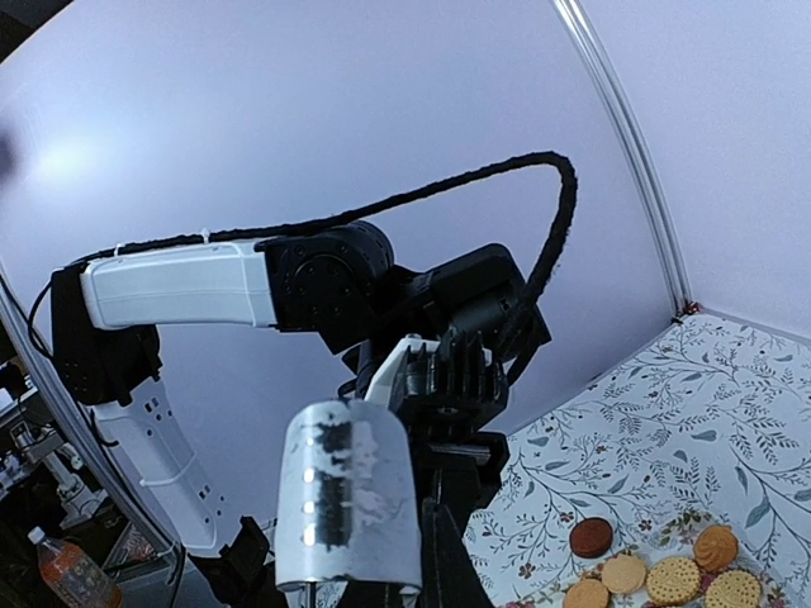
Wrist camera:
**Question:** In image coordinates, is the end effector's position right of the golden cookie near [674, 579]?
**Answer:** No.

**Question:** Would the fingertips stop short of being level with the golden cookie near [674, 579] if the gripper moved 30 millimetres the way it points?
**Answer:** Yes.

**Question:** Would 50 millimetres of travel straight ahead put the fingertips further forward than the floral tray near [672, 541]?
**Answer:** No.

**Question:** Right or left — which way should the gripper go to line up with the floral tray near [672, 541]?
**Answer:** Right.

